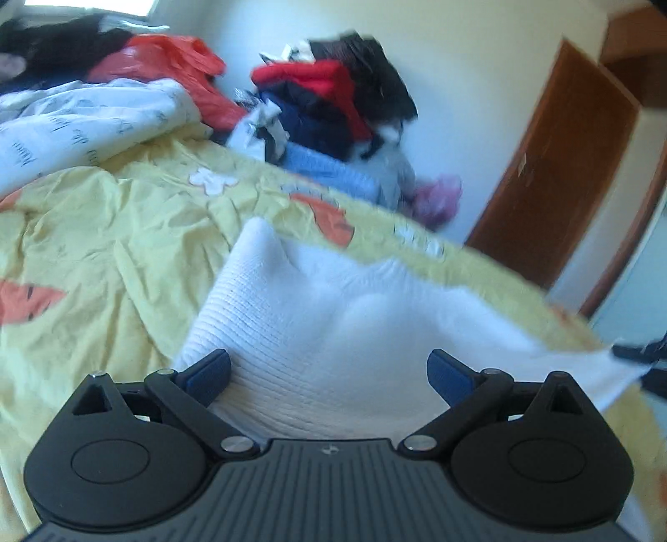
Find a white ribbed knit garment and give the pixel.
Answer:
[317,325]

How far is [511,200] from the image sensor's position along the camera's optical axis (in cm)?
191.2

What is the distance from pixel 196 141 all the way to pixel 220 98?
23.3 cm

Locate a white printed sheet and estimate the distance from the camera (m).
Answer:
(84, 121), 0.233 m

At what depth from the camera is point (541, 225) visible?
1930 millimetres

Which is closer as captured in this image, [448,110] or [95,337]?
[95,337]

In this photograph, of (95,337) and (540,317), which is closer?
(95,337)

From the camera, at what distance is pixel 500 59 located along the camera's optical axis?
1495 mm

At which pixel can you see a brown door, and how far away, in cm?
(555, 167), 171.4 cm

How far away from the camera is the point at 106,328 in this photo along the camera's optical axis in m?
0.145

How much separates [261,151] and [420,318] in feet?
1.499

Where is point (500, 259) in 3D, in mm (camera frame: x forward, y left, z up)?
(2120, -1307, 131)

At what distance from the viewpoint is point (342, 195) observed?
541 mm

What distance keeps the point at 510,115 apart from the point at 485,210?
73.7 cm

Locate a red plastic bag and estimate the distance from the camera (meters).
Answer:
[167,63], 0.530 meters

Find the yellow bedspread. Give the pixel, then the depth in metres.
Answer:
(104, 259), 0.185 metres

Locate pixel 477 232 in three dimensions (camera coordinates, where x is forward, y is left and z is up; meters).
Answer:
(2.066, -1.083, 0.319)

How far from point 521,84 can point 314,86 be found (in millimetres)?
1501

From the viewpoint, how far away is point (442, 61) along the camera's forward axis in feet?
5.294

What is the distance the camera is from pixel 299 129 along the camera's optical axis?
128.7 centimetres

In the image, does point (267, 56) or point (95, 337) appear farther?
point (267, 56)

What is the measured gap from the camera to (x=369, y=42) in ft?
4.532
